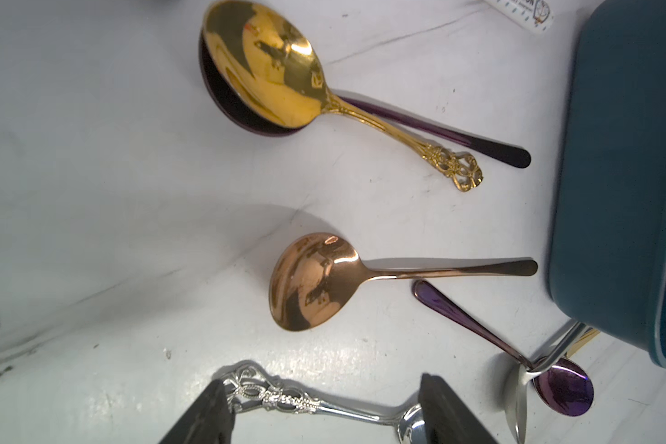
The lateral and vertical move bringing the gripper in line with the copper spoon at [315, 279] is 0.1 centimeters to the left and 0.6 centimeters up.
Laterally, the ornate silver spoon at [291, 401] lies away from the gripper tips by 1.3 centimeters to the left.
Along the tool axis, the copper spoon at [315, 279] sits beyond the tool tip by 4.3 centimeters.
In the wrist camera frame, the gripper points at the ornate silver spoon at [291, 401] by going down.
